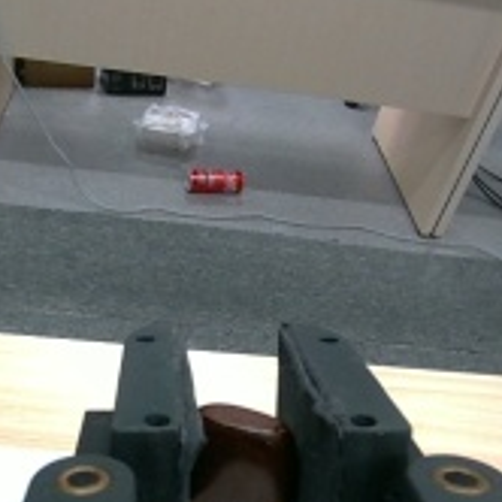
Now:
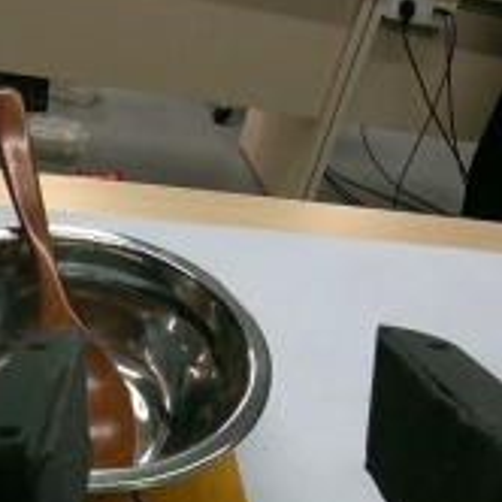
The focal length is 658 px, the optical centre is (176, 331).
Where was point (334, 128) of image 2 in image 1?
[487, 132]
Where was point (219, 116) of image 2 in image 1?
[351, 103]
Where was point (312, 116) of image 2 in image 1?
[463, 116]
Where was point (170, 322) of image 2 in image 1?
out of view
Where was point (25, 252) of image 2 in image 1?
out of view
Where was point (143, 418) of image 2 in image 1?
out of view
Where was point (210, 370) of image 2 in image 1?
out of view
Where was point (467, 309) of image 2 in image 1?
out of view
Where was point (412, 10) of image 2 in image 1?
out of view
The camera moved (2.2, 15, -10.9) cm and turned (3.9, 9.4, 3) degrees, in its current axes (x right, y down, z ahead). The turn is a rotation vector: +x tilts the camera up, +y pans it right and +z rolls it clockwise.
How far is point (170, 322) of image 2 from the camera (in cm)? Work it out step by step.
In image 1: out of view, so can't triangulate
Depth ≈ 27.3 cm
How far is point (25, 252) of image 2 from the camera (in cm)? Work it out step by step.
In image 1: out of view, so can't triangulate
Depth ≈ 26.9 cm
